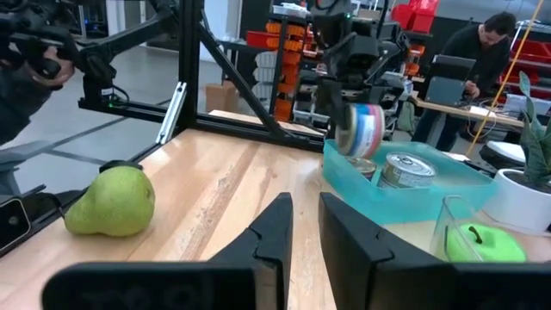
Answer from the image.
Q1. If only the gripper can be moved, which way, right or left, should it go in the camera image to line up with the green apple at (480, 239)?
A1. right

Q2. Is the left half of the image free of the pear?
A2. no

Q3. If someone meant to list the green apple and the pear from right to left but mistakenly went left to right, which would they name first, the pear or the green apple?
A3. the pear

